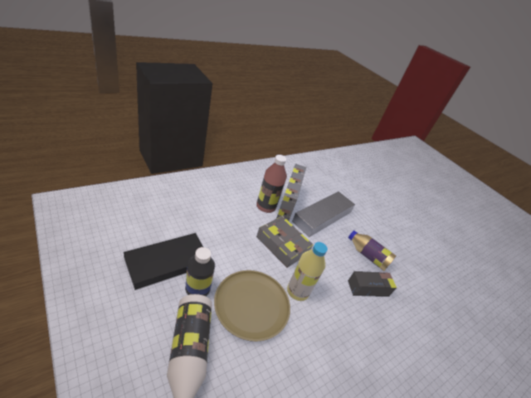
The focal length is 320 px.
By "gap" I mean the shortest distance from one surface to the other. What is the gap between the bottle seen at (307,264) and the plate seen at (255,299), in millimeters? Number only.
11
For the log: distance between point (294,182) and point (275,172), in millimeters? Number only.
74
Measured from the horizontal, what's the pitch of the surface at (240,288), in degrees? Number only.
0
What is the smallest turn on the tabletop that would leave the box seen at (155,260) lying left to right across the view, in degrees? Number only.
31
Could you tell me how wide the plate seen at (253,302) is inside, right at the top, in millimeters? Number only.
164
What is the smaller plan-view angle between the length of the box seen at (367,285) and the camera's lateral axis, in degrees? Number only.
6
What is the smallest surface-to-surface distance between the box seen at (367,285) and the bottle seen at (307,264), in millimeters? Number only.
113
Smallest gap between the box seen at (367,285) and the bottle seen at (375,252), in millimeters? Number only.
25
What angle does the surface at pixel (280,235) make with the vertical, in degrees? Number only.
90
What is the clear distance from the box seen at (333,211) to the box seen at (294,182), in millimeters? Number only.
10
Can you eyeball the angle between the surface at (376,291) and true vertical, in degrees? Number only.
1
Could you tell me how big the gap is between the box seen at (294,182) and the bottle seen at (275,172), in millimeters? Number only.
9
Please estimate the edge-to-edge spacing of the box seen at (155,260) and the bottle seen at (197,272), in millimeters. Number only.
17
